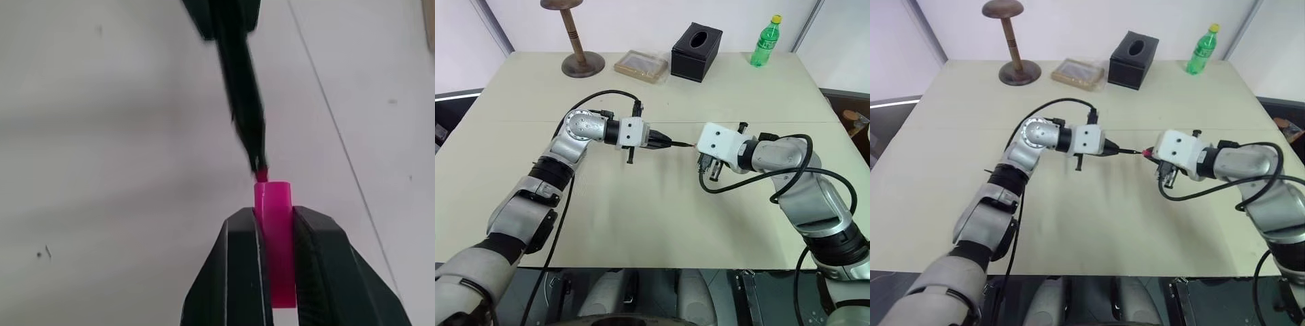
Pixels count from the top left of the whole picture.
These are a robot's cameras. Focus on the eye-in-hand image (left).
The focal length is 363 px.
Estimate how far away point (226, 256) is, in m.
0.071
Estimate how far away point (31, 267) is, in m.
0.158
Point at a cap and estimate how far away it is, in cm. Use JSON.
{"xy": [274, 205], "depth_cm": 9.6}
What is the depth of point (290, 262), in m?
0.091
